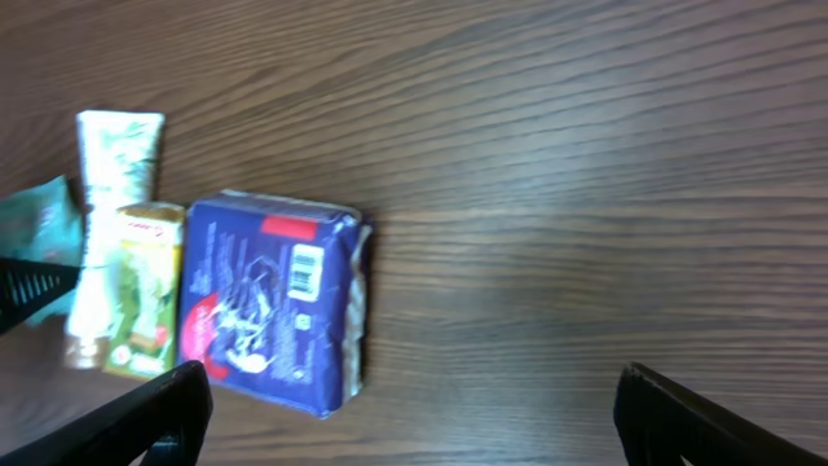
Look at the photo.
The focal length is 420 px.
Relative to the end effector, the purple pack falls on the left.
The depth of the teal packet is 37 cm.
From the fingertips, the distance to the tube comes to 37 cm.
